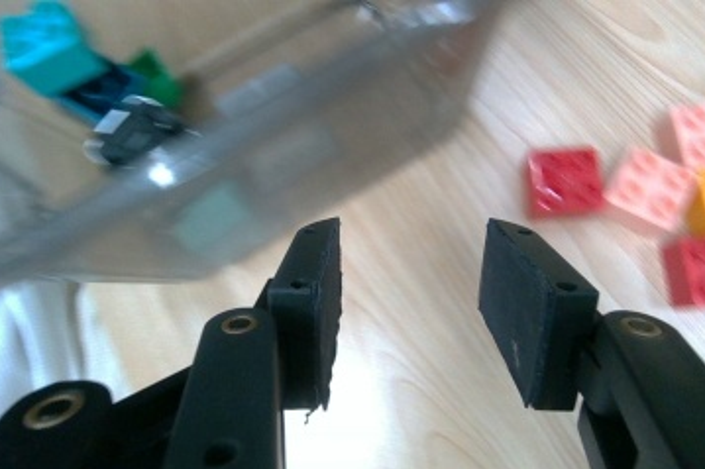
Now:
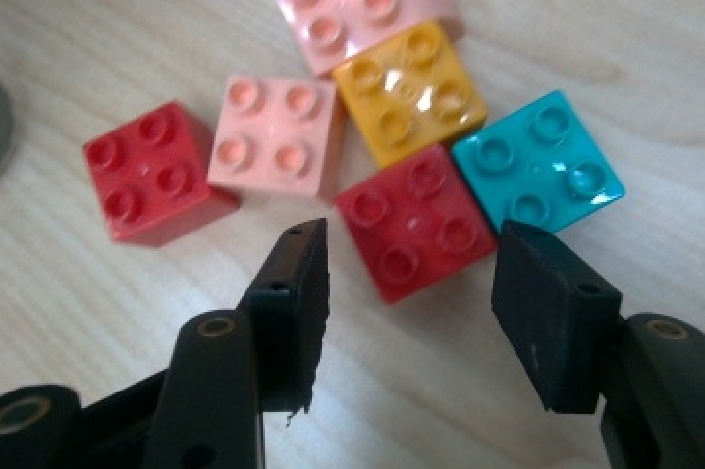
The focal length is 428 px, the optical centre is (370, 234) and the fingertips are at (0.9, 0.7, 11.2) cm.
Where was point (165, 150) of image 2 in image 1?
[581, 173]
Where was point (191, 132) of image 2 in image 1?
[598, 168]
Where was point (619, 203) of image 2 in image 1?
out of view
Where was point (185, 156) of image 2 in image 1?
[594, 181]
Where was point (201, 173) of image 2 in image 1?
[597, 194]
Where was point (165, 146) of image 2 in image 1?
[583, 171]
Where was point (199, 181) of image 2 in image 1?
[595, 198]
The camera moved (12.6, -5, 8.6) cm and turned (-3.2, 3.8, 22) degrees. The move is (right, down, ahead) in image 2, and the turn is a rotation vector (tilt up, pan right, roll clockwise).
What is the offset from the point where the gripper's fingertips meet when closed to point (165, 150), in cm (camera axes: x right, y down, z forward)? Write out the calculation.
Same point in image 1: (581, 173)
Lens distortion: small
Corrected for the turn = (581, 173) rotated by (3.2, -3.8, -22) degrees = (508, 82)
Parallax in x = 508 - 165 = 343 px
Pixels from centre = 508 - 370 = 138 px
Depth = (focal length · move right - pixels from centre · move ahead) / parallax = (428 · 12.6 - 138 · 8.6) / 343 = (5392.8 - 1186.8) / 343 = 4206 / 343 = 12.3 cm
Right of the camera = (x - centre x) · depth / focal length = (165 - 370) · 12.3 / 428 = -5.9 cm
Down from the camera = (y - centre y) · depth / focal length = (150 - 234) · 12.3 / 428 = -2.4 cm
Offset = (right, down, depth) - fingertips = (-5.9, -2.4, 12.3) - (0.9, 0.7, 11.2) = (-6.8, -3.1, 1.1) cm
Is that point where the fingertips would close? no
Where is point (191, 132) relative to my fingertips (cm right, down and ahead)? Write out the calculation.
Same point in image 1: (598, 168)
Lens distortion: small
Corrected for the turn = (598, 168) rotated by (3.2, -3.8, -22) degrees = (522, 72)
Parallax in x = 522 - 191 = 331 px
Pixels from centre = 522 - 370 = 152 px
Depth = (focal length · move right - pixels from centre · move ahead) / parallax = (428 · 12.6 - 152 · 8.6) / 331 = (5392.8 - 1307.2) / 331 = 4085.6 / 331 = 12.3 cm
Right of the camera = (x - centre x) · depth / focal length = (191 - 370) · 12.3 / 428 = -5.1 cm
Down from the camera = (y - centre y) · depth / focal length = (132 - 234) · 12.3 / 428 = -2.9 cm
Offset = (right, down, depth) - fingertips = (-5.1, -2.9, 12.3) - (0.9, 0.7, 11.2) = (-6.0, -3.6, 1.1) cm
Is that point where the fingertips would close? no
